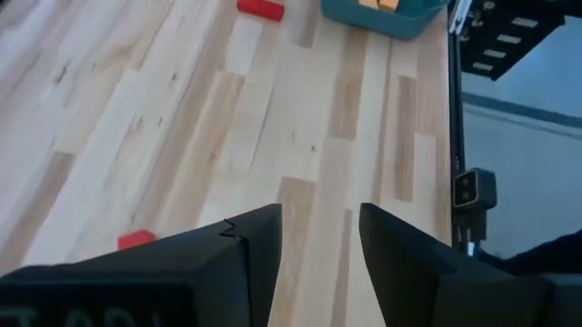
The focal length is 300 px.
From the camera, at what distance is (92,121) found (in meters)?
0.40

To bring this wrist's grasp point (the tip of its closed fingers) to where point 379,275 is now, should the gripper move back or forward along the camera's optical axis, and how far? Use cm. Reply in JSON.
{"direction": "back", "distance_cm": 2.2}

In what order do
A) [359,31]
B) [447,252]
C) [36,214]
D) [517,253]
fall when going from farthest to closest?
[517,253], [359,31], [36,214], [447,252]

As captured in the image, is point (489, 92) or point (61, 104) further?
point (489, 92)

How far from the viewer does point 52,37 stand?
17.75 inches

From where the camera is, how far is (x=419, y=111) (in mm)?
461

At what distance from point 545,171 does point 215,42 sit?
166.8 centimetres

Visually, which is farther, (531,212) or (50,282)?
(531,212)

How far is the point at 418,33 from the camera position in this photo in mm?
495

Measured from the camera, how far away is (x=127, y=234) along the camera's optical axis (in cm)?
35.2

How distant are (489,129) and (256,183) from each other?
152.8cm

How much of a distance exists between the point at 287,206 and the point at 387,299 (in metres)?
0.30

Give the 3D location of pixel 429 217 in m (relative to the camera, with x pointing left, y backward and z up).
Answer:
(-0.183, -0.395, -0.069)

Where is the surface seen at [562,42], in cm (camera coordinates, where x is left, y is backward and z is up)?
(-162.3, -176.7, 75.1)

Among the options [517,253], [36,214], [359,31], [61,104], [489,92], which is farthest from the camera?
[489,92]

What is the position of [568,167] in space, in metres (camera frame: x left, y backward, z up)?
(-1.359, -1.442, -0.006)

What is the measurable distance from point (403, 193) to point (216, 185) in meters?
0.25

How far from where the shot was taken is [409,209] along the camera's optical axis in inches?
15.63

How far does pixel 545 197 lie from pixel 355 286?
1504 millimetres

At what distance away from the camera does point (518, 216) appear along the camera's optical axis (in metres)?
1.32

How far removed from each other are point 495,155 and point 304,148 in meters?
1.41

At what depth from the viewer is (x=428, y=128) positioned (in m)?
0.45

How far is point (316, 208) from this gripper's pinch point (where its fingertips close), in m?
0.28

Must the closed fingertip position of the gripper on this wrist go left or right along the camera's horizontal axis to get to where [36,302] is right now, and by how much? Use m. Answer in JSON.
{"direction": "left", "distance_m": 0.042}

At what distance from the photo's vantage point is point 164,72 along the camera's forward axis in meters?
0.45

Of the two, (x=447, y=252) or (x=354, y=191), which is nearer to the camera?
(x=447, y=252)

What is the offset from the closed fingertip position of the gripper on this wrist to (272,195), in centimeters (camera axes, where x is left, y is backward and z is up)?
(3.8, -27.8, -2.0)
